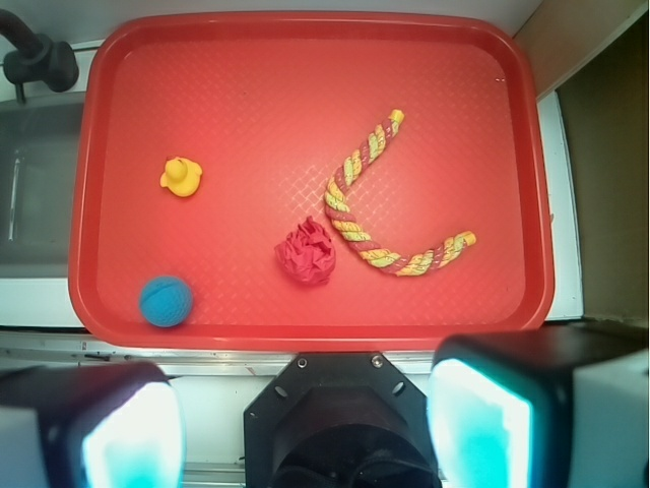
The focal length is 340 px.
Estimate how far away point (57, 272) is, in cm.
28.6
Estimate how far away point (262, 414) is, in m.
0.248
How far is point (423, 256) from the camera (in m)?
0.283
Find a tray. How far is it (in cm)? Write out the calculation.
Location: (304, 42)
Edges: (76, 183), (545, 183)
Apparent size = 545 − 76 = 469 px
True size ≈ 41.2 cm
Distance from the camera = focal length × true size ÷ apparent size = 340 × 41.2 ÷ 469 = 29.9 cm
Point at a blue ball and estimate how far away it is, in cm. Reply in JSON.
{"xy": [166, 301], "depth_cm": 24.7}
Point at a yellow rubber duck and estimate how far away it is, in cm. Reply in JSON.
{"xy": [180, 176], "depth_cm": 27.3}
